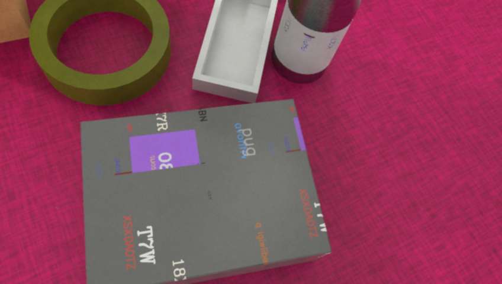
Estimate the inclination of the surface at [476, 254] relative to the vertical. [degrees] 90
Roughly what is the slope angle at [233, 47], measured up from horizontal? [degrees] 0
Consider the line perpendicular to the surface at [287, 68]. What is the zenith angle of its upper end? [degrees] 89
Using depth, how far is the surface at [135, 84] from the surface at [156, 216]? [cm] 10.7
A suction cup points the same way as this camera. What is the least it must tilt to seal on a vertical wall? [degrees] 66
